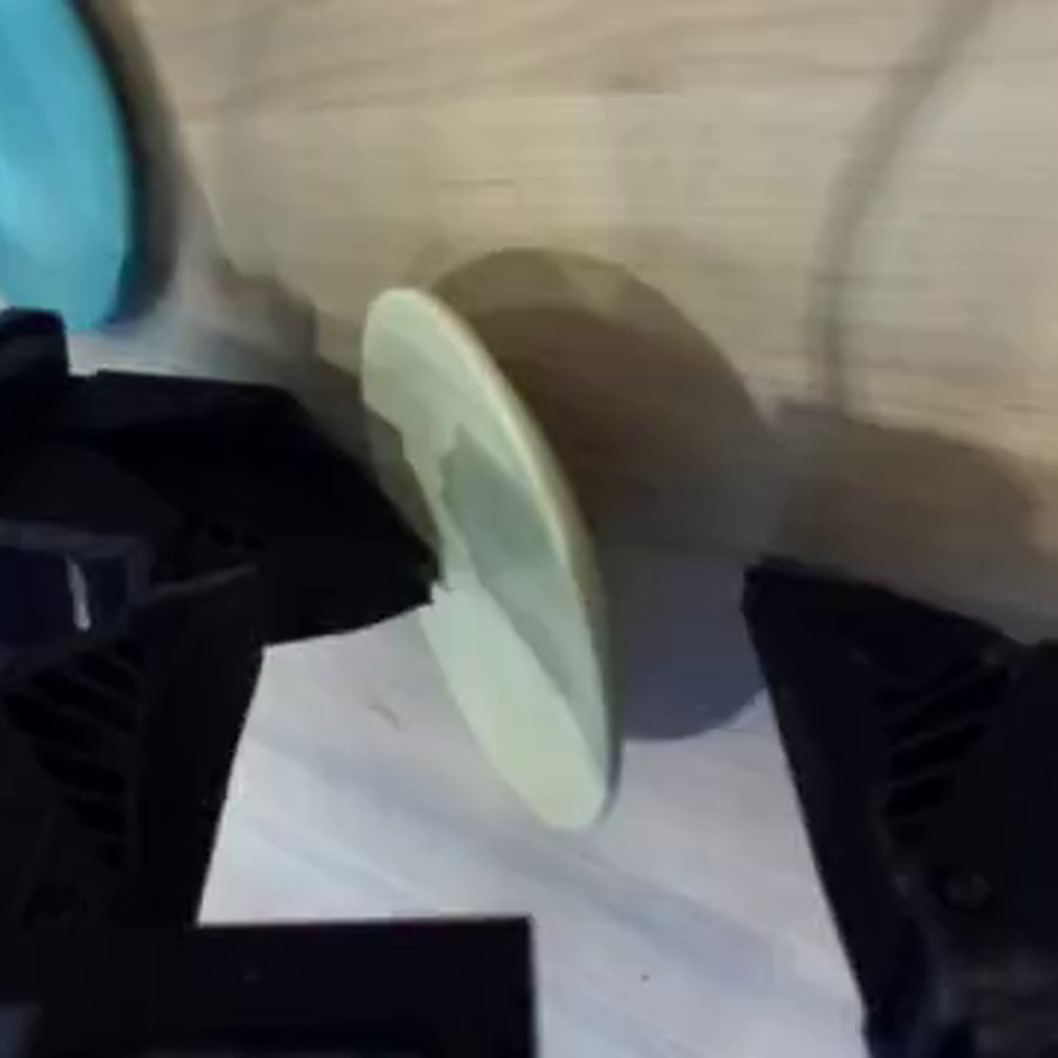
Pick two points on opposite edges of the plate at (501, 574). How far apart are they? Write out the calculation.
Physical span ≈ 10.7 cm
Edges: (426, 292), (572, 828)
Apparent span = √((572 − 426)² + (828 − 292)²) = 556 px
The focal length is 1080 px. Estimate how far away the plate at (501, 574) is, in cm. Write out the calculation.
Depth = focal length × physical span ÷ apparent span = 1080 × 10.7 ÷ 556 = 20.8 cm
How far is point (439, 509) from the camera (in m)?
0.241
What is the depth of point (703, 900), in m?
0.257
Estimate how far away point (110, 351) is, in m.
0.336
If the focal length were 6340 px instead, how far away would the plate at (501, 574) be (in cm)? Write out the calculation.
Depth = focal length × physical span ÷ apparent span = 6340 × 10.7 ÷ 556 = 122.0 cm
